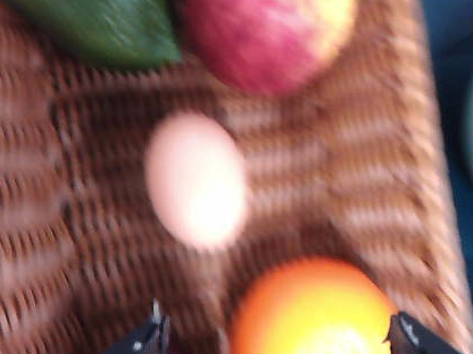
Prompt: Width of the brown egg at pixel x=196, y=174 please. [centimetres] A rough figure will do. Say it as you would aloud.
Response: four centimetres

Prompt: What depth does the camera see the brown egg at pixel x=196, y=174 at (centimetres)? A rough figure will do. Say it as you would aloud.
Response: twenty-one centimetres

